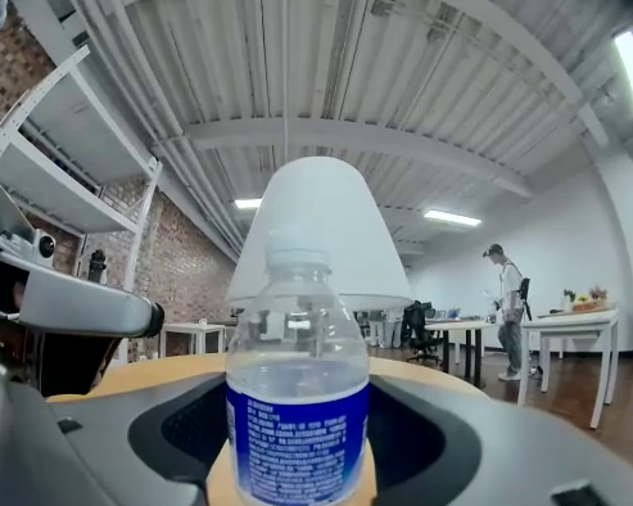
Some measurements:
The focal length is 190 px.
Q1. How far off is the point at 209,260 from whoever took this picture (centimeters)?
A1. 316.7 cm

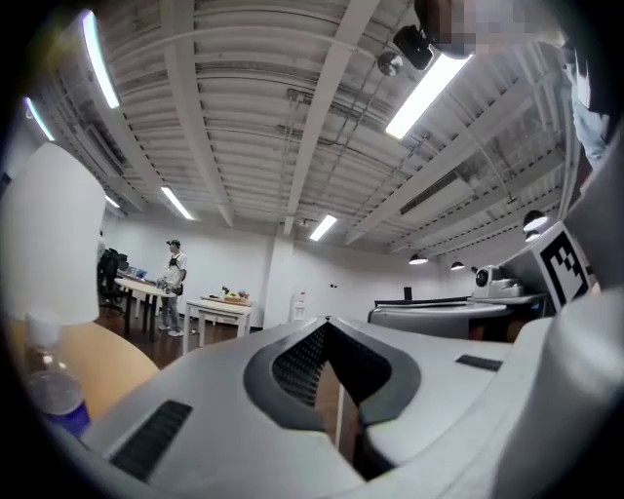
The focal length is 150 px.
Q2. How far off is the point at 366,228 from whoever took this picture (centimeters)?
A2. 337.0 cm

